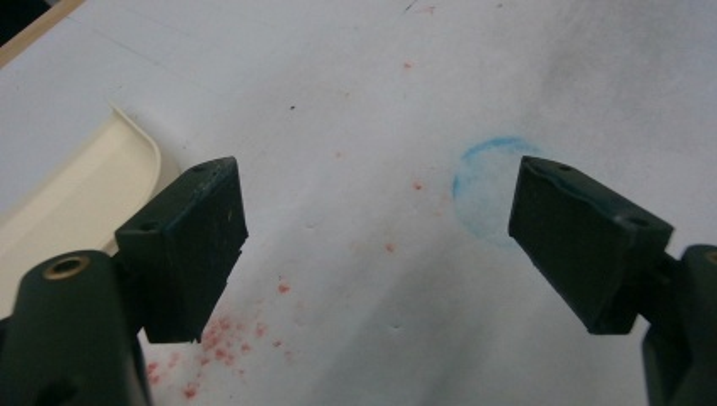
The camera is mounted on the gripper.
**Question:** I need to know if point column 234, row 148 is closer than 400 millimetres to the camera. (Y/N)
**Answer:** Y

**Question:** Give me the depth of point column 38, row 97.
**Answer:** 266 millimetres

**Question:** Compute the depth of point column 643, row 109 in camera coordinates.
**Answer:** 146 millimetres

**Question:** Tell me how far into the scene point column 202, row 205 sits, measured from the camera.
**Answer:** 84 millimetres

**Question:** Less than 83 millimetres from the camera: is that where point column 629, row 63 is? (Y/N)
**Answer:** N

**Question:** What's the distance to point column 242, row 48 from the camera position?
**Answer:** 232 millimetres

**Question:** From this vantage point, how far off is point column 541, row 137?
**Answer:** 151 millimetres

